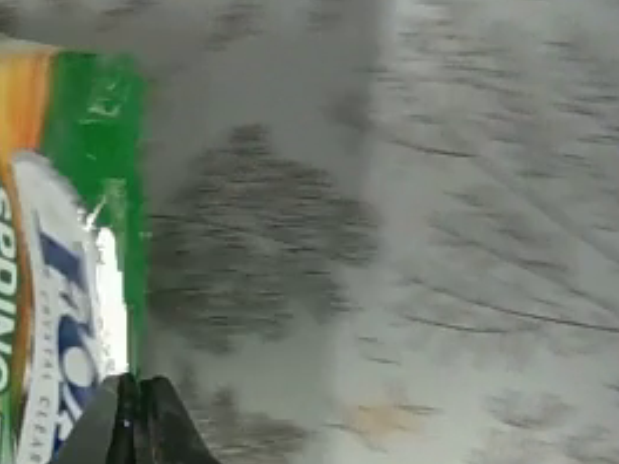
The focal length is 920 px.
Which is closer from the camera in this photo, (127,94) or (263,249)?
(127,94)

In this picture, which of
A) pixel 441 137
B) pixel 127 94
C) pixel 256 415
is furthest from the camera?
pixel 256 415

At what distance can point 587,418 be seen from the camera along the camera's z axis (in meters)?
0.205

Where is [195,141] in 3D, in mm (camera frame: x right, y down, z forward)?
(-29, -22, 229)

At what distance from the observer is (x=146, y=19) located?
229 millimetres

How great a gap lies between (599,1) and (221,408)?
128mm

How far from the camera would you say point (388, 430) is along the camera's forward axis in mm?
222

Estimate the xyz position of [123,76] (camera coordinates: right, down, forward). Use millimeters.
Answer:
(-29, -25, 143)

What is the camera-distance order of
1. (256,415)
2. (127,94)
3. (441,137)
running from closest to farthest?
1. (127,94)
2. (441,137)
3. (256,415)

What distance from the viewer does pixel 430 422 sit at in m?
0.218

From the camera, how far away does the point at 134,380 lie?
135 mm

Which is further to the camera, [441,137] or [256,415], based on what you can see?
[256,415]

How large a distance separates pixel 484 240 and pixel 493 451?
0.048m

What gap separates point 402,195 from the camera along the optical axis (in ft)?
0.697

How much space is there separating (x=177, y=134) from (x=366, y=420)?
8.4 centimetres

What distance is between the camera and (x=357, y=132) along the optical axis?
8.42 inches

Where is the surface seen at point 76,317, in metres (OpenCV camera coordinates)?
(-0.040, 0.015, 0.154)

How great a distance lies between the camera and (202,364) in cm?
23.7

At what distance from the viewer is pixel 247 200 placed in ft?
0.741

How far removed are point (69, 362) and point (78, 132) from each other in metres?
0.041

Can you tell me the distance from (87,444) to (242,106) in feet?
0.429

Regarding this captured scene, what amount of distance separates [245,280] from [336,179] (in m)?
0.035
